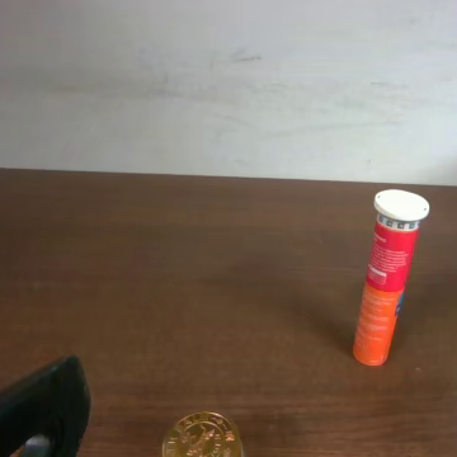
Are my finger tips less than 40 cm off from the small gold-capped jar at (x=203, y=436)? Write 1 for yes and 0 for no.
1

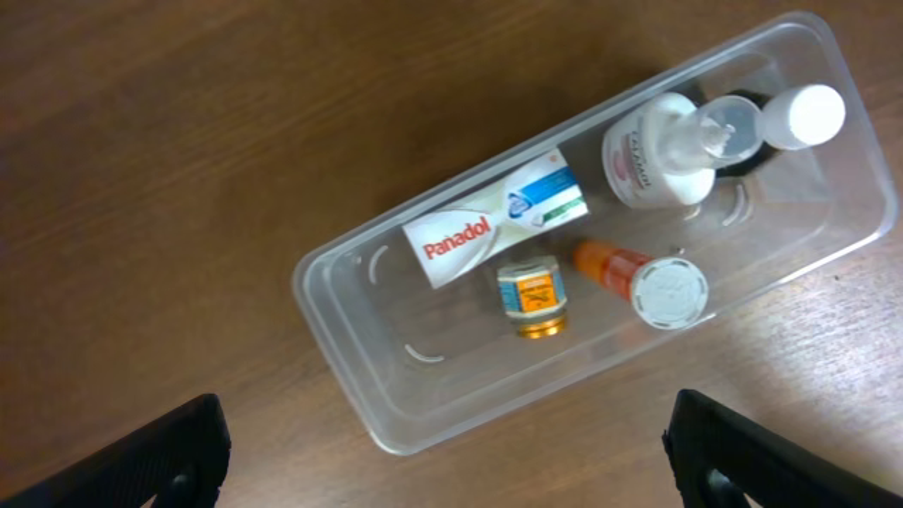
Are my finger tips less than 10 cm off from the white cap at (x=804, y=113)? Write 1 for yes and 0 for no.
0

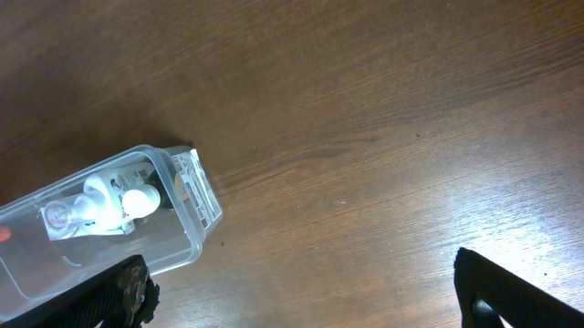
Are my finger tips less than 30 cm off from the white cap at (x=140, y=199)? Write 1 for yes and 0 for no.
1

